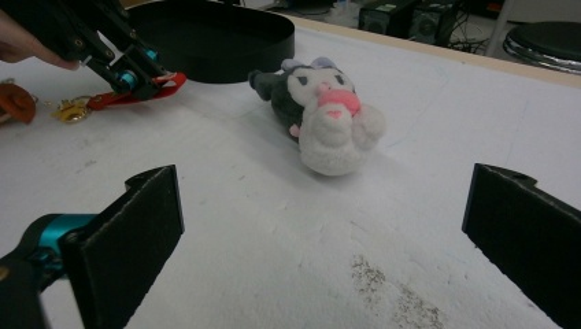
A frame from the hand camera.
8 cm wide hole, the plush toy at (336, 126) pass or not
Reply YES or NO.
YES
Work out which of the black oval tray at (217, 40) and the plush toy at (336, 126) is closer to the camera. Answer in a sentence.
The black oval tray at (217, 40) and the plush toy at (336, 126) differ in depth, and the closer of them is the plush toy.
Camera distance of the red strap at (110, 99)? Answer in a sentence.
The red strap at (110, 99) is at a depth of 28.2 cm.
